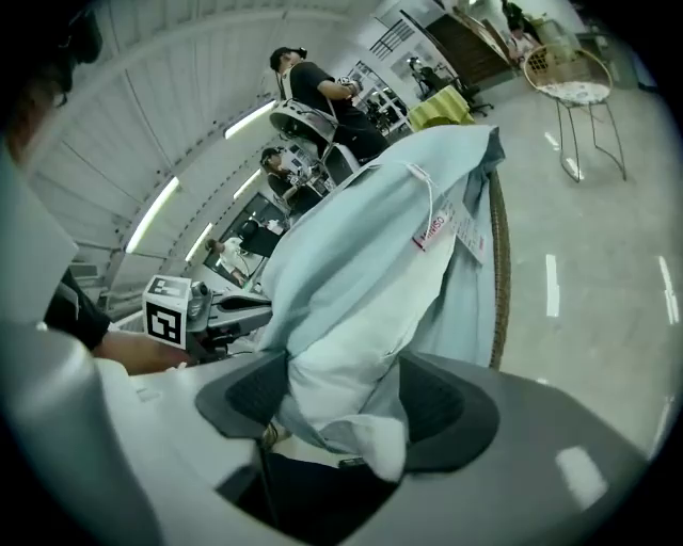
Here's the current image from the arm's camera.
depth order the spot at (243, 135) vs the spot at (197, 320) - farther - the spot at (243, 135)
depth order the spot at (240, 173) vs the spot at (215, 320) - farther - the spot at (240, 173)
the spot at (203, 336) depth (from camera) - 0.172 m
